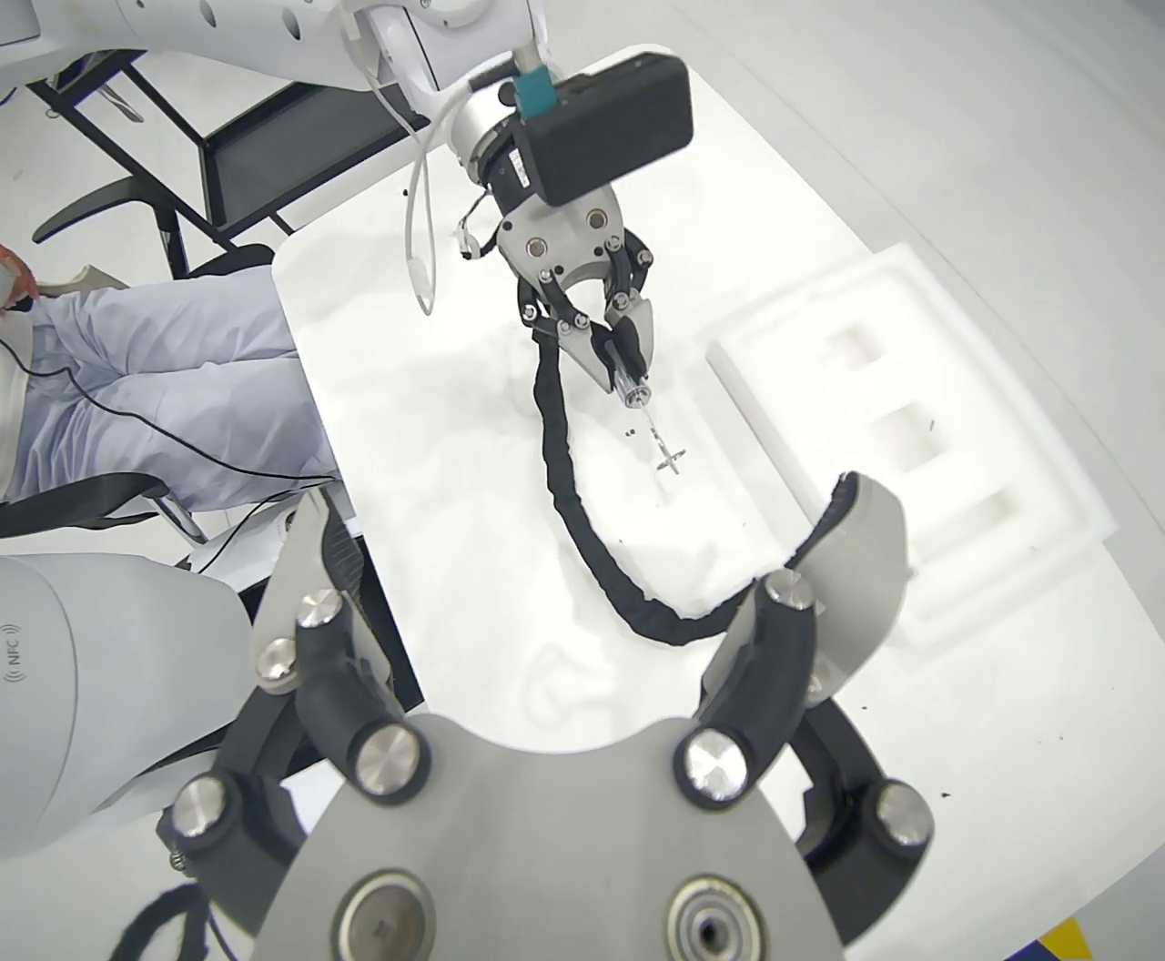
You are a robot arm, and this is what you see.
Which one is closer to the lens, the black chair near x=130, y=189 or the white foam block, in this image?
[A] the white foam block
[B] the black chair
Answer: A
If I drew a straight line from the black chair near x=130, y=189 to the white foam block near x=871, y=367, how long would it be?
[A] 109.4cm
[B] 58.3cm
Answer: A
